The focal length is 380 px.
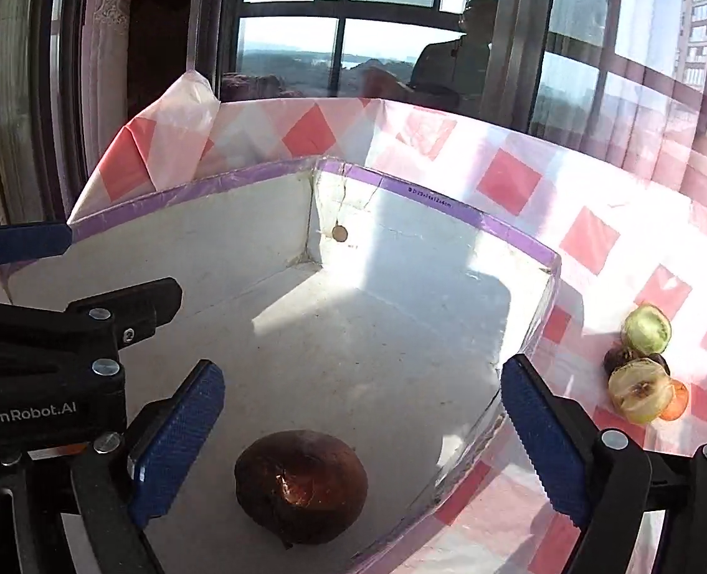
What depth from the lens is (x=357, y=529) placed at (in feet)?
0.630

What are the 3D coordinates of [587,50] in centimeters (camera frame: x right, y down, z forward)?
(31.0, -30.9, 36.6)

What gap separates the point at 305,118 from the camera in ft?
1.180

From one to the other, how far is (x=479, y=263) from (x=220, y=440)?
0.772 feet

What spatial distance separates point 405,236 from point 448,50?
33.8cm

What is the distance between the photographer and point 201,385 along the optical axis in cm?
9.3

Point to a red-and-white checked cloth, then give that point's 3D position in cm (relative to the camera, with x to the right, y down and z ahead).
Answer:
(615, 246), at (28.2, -3.9, 34.3)

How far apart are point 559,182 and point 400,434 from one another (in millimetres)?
304

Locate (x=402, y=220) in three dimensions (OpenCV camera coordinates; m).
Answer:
(0.044, -0.059, 0.337)

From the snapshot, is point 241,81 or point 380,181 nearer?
point 380,181

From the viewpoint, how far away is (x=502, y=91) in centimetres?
41.6

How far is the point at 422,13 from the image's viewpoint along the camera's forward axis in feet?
1.522

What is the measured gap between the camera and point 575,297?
14.96 inches

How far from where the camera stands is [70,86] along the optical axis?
2.205 ft

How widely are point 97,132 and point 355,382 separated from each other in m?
1.028

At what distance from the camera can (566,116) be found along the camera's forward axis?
1.391 feet

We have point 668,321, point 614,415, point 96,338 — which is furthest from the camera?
point 668,321

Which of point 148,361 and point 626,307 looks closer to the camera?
point 148,361
